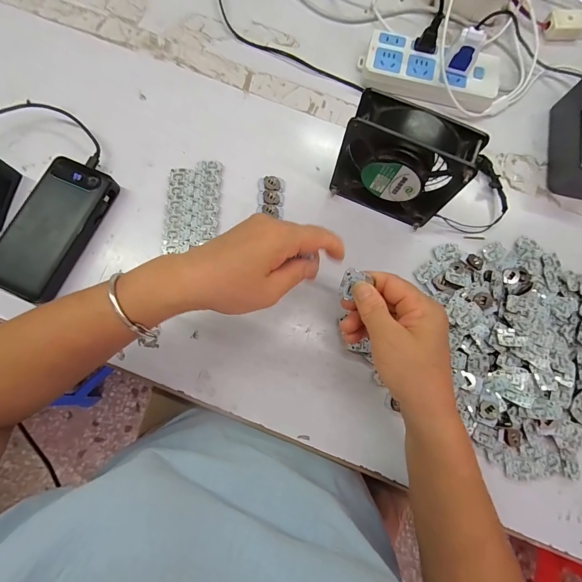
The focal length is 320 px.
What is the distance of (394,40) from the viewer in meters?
0.412

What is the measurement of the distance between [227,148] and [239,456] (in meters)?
0.347

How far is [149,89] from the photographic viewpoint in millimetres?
413

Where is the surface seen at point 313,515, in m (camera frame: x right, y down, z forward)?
(0.018, 0.185, 0.264)

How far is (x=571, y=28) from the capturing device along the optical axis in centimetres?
43.6

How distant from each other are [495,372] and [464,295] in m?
0.085

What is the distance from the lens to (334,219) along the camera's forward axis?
0.384 m

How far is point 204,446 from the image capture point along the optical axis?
31.1 centimetres

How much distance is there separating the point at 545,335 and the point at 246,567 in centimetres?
34.4

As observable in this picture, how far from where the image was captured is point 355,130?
289mm

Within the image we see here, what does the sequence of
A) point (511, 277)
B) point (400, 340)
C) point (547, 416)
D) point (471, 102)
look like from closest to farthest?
point (400, 340)
point (547, 416)
point (511, 277)
point (471, 102)

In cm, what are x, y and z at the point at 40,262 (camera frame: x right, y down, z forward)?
(-26.2, -3.0, 33.5)

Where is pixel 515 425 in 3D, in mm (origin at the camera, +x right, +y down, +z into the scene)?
(230, 138, 328)

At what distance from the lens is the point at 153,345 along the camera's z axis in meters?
0.343

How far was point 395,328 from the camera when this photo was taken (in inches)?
9.64

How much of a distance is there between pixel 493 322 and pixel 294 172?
283mm

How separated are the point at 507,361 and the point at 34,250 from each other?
0.501 meters

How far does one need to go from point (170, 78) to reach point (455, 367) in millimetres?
495

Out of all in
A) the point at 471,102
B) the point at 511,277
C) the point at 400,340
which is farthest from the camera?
the point at 471,102

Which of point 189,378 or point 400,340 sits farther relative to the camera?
point 189,378

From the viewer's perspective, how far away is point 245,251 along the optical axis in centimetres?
22.9

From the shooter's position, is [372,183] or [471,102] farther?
[471,102]

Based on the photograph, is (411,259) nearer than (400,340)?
No
